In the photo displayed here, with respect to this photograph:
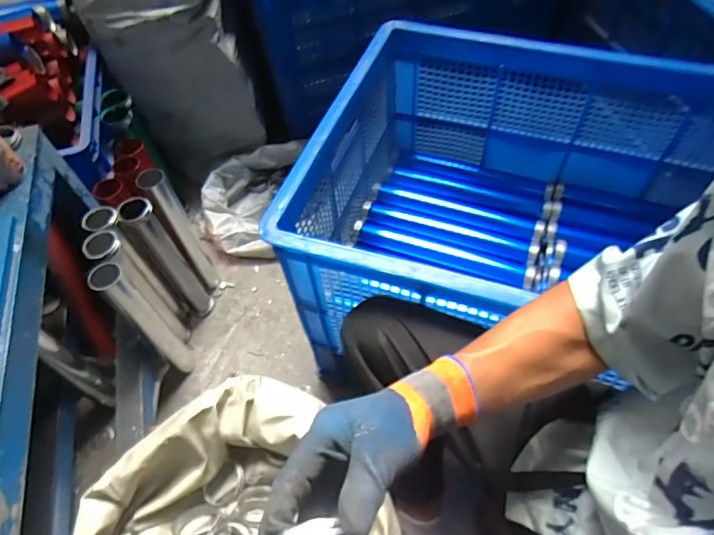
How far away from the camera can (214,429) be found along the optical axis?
594mm

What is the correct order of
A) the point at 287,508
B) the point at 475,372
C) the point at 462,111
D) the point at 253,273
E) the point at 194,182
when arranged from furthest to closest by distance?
1. the point at 194,182
2. the point at 253,273
3. the point at 462,111
4. the point at 475,372
5. the point at 287,508

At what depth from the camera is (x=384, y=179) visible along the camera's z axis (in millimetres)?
1053

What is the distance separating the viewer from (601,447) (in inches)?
16.64

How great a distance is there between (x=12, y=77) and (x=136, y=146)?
0.23 m

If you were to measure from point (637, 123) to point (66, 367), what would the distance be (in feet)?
3.68

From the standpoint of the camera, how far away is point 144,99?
115.6cm

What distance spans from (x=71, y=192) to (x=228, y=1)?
1.905 feet

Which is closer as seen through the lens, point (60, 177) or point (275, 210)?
point (275, 210)

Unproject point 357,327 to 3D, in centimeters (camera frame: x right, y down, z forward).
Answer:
(0.0, 7.7, 61.6)

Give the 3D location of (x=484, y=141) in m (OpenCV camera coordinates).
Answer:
(0.264, -0.260, 0.989)

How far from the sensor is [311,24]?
3.413ft

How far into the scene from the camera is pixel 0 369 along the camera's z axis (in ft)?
1.74

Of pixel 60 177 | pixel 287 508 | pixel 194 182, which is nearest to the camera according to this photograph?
pixel 287 508

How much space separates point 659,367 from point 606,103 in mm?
620

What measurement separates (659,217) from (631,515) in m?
0.73

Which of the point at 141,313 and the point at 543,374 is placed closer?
the point at 543,374

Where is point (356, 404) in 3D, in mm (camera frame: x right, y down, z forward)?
(-1, 106, 367)

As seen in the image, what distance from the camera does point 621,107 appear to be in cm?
83.5

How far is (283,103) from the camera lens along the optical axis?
121.0 cm

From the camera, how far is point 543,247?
922mm

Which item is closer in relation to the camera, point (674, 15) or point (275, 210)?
point (275, 210)

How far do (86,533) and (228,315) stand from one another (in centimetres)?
61.5
